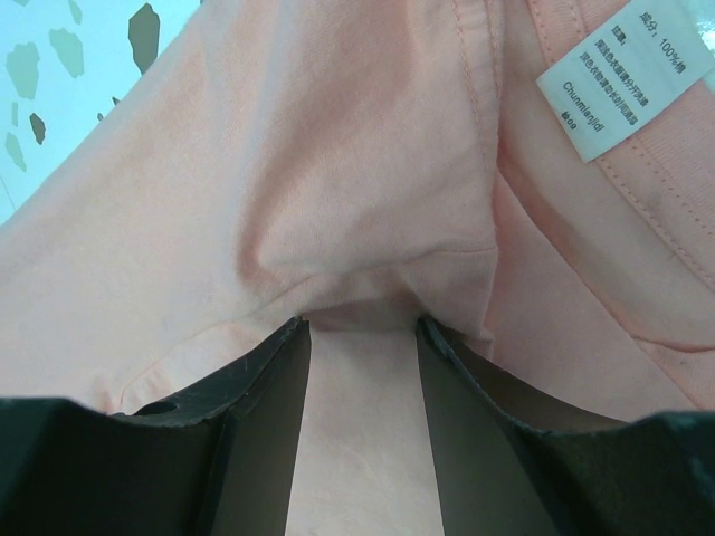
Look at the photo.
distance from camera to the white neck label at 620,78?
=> 11.0 cm, roughly.
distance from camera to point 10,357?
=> 24.9 cm, roughly.
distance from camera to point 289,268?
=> 15.0 cm, roughly.
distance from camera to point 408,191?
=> 13.0 cm, roughly.
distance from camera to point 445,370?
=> 10.3 cm, roughly.
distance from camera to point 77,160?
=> 17.8 cm, roughly.
